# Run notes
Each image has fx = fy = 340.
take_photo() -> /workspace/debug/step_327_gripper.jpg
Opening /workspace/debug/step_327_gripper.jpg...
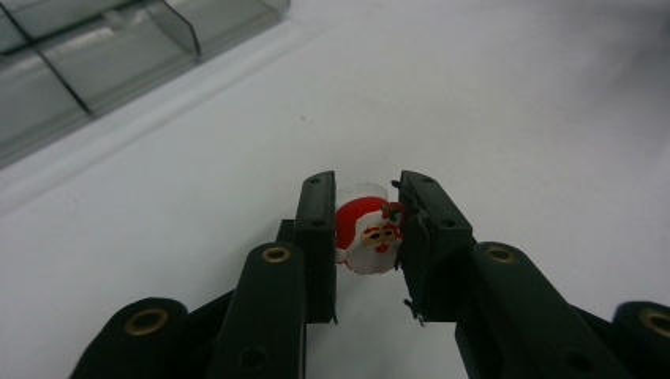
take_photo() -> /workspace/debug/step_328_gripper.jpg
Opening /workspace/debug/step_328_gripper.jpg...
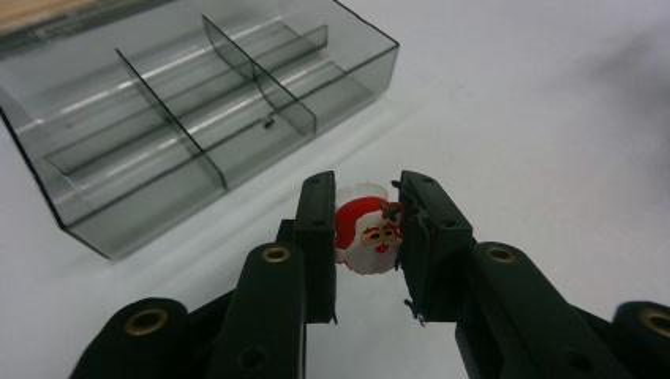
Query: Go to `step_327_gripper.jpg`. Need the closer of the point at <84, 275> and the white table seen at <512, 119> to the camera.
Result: point at <84, 275>
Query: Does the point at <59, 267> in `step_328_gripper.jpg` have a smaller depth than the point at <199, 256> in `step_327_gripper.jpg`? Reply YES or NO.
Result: NO.
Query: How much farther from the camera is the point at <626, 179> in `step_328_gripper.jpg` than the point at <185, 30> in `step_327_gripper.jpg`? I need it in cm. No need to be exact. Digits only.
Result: 3
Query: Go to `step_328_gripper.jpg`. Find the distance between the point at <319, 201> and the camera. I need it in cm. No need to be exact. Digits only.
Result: 9
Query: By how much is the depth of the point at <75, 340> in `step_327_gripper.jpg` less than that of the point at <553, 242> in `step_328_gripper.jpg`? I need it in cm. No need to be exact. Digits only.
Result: 6
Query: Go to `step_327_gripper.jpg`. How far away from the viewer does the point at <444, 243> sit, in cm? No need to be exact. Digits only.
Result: 7
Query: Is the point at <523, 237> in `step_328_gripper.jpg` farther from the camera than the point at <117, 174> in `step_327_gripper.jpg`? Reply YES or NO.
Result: YES.
